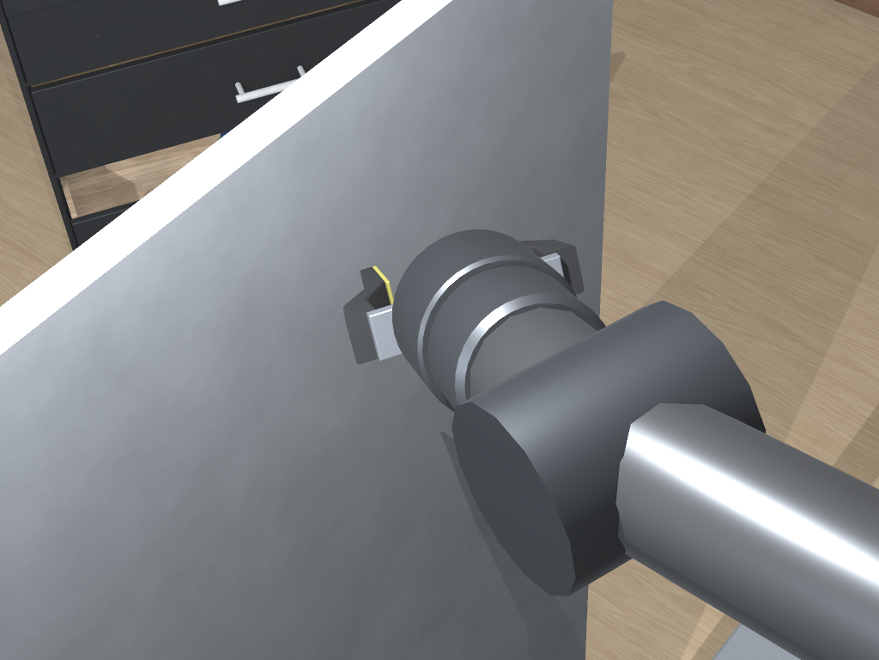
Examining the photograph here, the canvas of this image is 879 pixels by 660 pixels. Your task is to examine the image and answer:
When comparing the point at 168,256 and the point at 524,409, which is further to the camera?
the point at 168,256

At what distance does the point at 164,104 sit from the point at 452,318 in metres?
1.584

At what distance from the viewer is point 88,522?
0.696 m

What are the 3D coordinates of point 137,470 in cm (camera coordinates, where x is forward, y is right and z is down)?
(70.8, -13.9, 6.4)

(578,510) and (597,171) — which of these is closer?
(578,510)

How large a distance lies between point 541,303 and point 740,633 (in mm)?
424

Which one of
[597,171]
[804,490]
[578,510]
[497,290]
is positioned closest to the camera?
[804,490]

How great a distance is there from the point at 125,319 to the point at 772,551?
0.312 m

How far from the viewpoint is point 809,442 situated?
2181mm

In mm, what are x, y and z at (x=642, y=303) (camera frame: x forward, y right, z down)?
(2373, 313, -40)

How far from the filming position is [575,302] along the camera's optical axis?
0.590 metres

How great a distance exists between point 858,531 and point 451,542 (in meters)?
0.613

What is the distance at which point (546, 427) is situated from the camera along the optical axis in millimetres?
491

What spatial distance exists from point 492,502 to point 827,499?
0.418ft

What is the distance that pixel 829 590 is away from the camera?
0.436 meters

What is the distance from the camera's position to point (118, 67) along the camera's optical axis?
204.8 centimetres

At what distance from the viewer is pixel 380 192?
2.508ft

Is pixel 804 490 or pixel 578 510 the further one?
pixel 578 510

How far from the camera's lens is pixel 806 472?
18.24 inches

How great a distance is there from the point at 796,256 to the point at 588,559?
2.006 meters

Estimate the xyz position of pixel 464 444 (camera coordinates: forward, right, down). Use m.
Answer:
(0.534, 0.009, 0.040)

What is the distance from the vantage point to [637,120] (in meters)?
2.659

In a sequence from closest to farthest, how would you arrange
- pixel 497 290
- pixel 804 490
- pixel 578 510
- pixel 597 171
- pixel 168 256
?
pixel 804 490 < pixel 578 510 < pixel 497 290 < pixel 168 256 < pixel 597 171
